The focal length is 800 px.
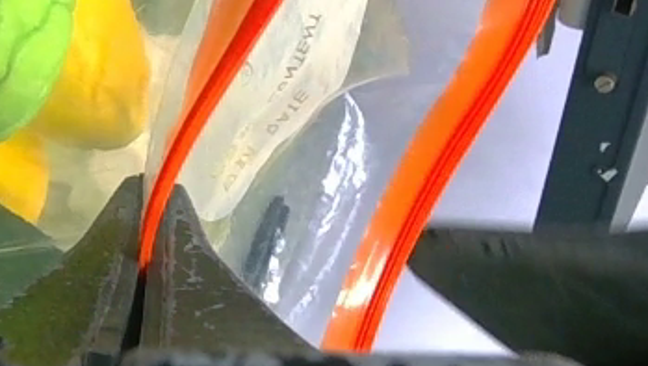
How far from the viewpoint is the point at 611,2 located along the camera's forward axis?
468 millimetres

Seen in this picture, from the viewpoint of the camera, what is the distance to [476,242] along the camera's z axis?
0.606 ft

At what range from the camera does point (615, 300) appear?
20.2 centimetres

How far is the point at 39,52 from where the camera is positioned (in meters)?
0.193

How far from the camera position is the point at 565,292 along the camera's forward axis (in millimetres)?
199

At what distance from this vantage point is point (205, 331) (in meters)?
0.080

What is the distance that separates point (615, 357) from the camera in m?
0.224

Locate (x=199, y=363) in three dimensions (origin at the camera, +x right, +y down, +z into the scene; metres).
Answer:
(-0.005, 0.008, 0.034)

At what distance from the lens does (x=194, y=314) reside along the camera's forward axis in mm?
85

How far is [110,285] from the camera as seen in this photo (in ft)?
0.300
